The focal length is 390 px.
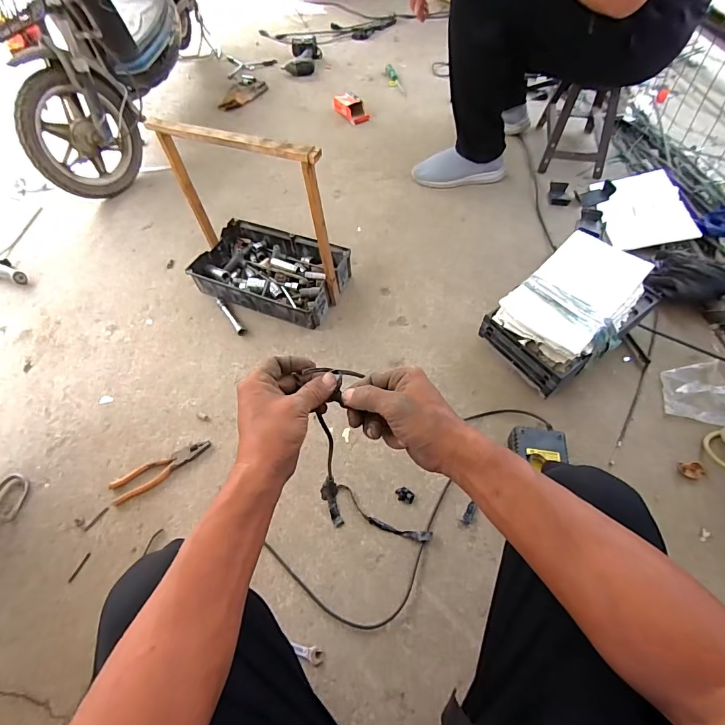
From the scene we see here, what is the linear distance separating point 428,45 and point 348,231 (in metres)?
1.046

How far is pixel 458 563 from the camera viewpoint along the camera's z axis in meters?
0.654

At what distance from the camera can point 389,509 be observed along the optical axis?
2.304ft

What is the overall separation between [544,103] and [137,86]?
121.5 cm

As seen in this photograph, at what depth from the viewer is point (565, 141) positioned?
3.956 feet

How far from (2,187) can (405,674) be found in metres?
1.687

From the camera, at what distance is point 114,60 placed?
43.01 inches

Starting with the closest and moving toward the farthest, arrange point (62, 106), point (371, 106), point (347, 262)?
point (347, 262) < point (62, 106) < point (371, 106)

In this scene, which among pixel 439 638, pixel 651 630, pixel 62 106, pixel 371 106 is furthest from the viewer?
pixel 371 106

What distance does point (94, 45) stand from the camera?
1.069 metres

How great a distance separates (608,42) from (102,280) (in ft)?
4.123

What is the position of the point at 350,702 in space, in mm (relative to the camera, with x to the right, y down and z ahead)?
(-17, 484, 559)

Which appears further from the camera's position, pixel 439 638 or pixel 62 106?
pixel 62 106

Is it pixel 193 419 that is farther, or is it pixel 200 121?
pixel 200 121

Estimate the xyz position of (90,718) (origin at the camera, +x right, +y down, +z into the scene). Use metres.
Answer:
(-0.175, 0.230, 0.254)

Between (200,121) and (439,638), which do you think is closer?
(439,638)

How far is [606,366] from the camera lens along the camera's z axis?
0.810 metres

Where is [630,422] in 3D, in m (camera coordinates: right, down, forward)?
(0.510, 0.114, 0.748)

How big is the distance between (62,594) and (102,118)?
1140 mm

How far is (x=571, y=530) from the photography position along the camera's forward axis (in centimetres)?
30.6

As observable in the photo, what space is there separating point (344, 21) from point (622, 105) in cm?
120.1

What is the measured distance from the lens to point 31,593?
63.7 centimetres

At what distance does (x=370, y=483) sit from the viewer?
0.728 metres
